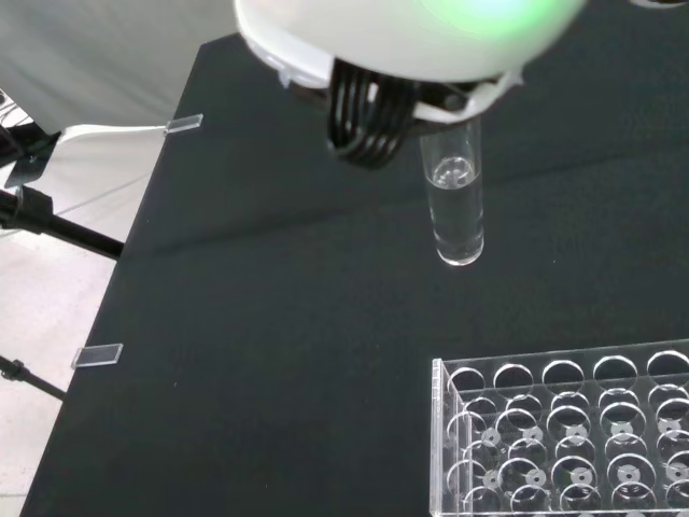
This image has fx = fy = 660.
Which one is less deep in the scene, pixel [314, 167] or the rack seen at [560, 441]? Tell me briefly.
The rack seen at [560, 441], it seems.
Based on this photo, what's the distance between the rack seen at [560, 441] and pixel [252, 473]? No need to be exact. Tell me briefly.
Approximately 8 in.
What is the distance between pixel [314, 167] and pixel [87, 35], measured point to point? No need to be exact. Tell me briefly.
About 52 in apart.
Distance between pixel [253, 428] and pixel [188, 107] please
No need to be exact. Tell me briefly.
Roughly 17 in.
